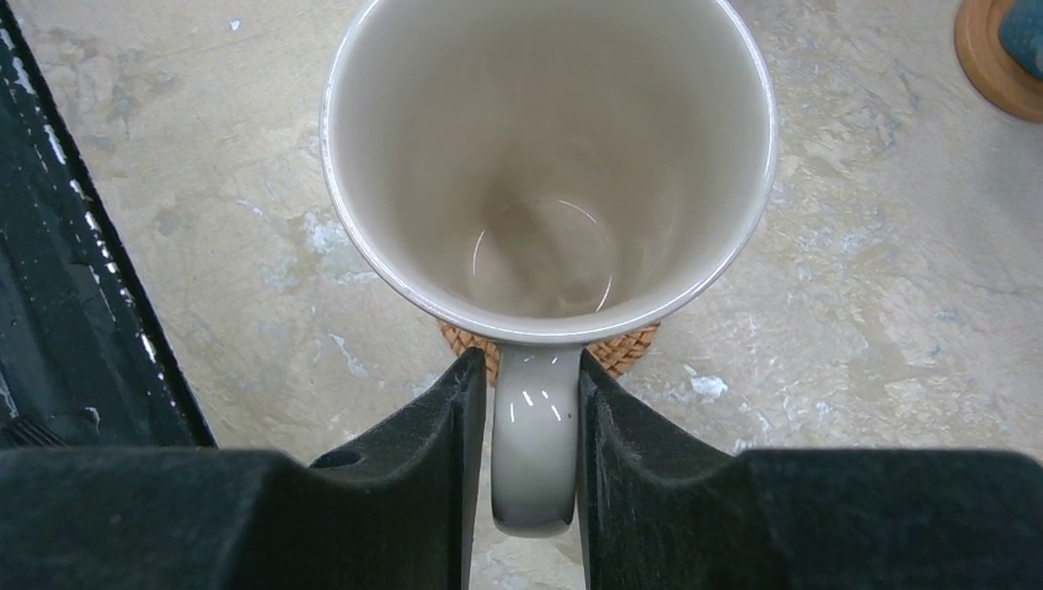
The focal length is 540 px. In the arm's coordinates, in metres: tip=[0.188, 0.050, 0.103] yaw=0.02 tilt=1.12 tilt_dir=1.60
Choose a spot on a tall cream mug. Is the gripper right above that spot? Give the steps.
Tall cream mug: pixel (549, 132)
Where the gripper would land: (525, 358)
Error right in the image ≈ 0.007 m
Error up in the image ≈ 0.074 m
Image right, in the arm's axes = (cos(yaw), sin(yaw)) = (cos(0.02), sin(0.02)) = (1.000, 0.020)
Image up, in the arm's axes = (-sin(yaw), cos(yaw)) = (-0.020, 1.000)
Move = error right * image right + error up * image up = 0.007 * (1.000, 0.020) + 0.074 * (-0.020, 1.000) = (0.006, 0.074) m
Target = tip + move = (0.188, 0.050) + (0.006, 0.074) = (0.194, 0.124) m
Distance to move = sqrt(0.006^2 + 0.074^2) = 0.074 m
Lined up (within 0.02 m)? 0.074 >= 0.02, so no
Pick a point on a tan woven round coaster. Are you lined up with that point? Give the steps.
Tan woven round coaster: pixel (627, 349)
Where the gripper would land: (525, 358)
Error right in the image ≈ 0.042 m
Error up in the image ≈ 0.014 m
Image right, in the arm's axes = (cos(yaw), sin(yaw)) = (cos(0.02), sin(0.02)) = (1.000, 0.020)
Image up, in the arm's axes = (-sin(yaw), cos(yaw)) = (-0.020, 1.000)
Move = error right * image right + error up * image up = 0.042 * (1.000, 0.020) + 0.014 * (-0.020, 1.000) = (0.042, 0.015) m
Target = tip + move = (0.188, 0.050) + (0.042, 0.015) = (0.230, 0.065) m
Distance to move = sqrt(0.042^2 + 0.015^2) = 0.045 m
Lined up (within 0.02 m)? 0.045 >= 0.02, so no
